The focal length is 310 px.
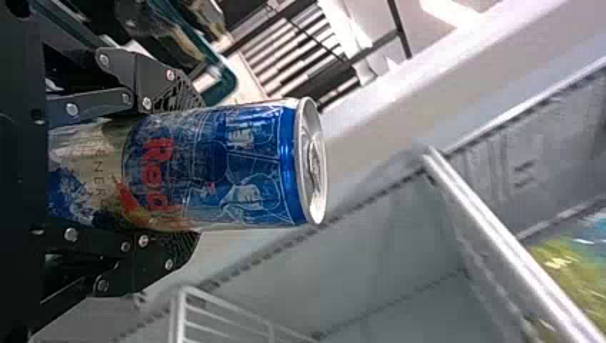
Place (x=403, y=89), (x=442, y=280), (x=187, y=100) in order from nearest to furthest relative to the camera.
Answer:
(x=187, y=100) → (x=403, y=89) → (x=442, y=280)

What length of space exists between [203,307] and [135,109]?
27.6 centimetres

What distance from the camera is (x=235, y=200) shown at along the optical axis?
113 millimetres

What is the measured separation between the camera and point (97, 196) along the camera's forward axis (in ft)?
0.405

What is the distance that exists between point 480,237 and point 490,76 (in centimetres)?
13.7

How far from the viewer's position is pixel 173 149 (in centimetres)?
11.7

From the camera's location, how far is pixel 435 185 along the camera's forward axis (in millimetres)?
297

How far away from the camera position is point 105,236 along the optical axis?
105mm

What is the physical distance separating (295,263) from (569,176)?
36.3 cm

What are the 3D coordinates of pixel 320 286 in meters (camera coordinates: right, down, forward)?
(0.018, 0.158, 0.421)

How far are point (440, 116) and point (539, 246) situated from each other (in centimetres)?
12.4

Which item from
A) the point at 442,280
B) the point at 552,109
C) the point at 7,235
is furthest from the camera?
the point at 442,280

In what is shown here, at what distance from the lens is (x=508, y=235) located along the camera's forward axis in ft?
0.647

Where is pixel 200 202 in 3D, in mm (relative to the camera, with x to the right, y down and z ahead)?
(-40, 12, 117)

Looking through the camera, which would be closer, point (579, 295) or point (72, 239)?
point (72, 239)

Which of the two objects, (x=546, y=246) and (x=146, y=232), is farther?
(x=546, y=246)

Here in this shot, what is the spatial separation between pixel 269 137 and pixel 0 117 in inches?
2.64

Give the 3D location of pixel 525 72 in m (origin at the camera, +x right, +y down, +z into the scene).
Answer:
(0.185, -0.084, 0.262)

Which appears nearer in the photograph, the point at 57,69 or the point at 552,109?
the point at 57,69

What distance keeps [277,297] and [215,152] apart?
0.348 metres

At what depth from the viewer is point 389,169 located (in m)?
0.299

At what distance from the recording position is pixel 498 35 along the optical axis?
238 millimetres

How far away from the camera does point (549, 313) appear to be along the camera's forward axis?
16.6 centimetres
